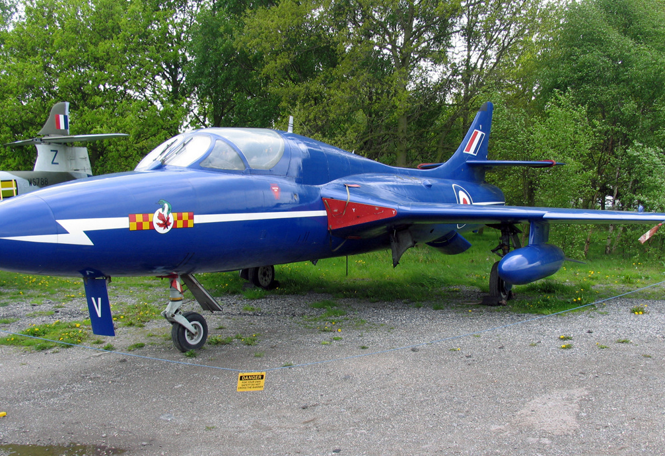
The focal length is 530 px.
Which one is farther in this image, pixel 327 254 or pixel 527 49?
pixel 527 49

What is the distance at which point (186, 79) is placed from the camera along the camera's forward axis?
2406 centimetres

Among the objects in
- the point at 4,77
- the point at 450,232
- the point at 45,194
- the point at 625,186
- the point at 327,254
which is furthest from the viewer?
the point at 4,77

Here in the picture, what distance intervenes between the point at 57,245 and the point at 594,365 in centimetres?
536

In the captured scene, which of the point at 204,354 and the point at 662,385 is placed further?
the point at 204,354

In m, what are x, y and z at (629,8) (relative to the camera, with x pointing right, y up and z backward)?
(9.54, 7.07, -16.95)

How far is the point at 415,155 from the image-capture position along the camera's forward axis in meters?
21.2

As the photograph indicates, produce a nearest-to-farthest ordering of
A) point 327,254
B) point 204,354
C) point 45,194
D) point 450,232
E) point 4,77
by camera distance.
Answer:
point 45,194, point 204,354, point 327,254, point 450,232, point 4,77

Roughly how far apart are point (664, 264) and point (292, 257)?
11.0 metres

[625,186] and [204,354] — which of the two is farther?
[625,186]

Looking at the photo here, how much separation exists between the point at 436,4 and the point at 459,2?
4.17ft

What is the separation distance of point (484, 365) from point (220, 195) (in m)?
3.36

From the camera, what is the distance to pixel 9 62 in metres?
23.9

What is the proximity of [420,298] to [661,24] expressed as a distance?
13.5m

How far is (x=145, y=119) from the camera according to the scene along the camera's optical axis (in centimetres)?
2278

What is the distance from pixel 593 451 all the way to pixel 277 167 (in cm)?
465

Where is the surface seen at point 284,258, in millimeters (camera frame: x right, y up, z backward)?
(-624, -387, -6819)

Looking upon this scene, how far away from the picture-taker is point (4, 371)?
5.67 meters

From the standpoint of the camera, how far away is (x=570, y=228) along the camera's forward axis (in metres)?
15.2

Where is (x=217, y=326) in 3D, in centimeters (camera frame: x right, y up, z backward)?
(-167, -142, -766)

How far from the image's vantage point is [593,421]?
410cm

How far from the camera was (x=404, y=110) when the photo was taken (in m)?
17.9

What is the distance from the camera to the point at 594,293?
31.2 feet
